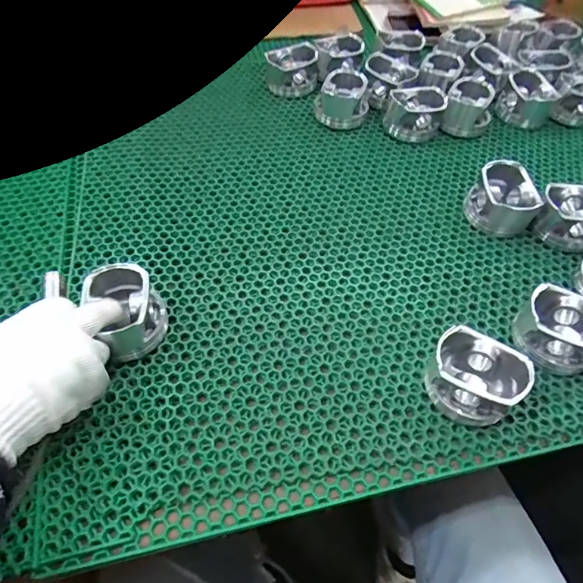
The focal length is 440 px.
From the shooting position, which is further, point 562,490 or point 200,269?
point 562,490

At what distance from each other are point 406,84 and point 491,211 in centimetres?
25.5

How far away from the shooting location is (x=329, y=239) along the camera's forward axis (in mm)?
492

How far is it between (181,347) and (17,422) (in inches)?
5.77

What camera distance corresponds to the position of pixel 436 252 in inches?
19.04

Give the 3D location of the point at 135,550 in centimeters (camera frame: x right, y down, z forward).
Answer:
(-11.2, 18.7, 31.6)

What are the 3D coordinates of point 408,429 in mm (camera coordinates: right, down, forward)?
(99, 118, 372)

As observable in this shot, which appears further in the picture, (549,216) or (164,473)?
(549,216)

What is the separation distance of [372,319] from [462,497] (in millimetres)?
258

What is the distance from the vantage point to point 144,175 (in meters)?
0.539

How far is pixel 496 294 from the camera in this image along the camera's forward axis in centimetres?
45.4

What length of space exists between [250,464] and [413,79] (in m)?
0.558

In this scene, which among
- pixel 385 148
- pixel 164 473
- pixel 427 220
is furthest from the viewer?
pixel 385 148

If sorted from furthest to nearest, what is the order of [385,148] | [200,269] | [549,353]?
[385,148] → [200,269] → [549,353]

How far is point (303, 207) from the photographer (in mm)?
521

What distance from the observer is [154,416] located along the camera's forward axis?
36.7 centimetres

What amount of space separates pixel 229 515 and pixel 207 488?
26mm

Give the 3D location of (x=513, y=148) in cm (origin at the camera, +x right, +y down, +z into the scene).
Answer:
(30.4, -19.5, 59.7)

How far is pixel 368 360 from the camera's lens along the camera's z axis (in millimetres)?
408

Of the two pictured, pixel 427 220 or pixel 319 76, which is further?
pixel 319 76

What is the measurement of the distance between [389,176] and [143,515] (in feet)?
1.493

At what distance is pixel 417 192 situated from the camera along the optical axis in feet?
1.764

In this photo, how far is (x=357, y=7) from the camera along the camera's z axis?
0.807 m
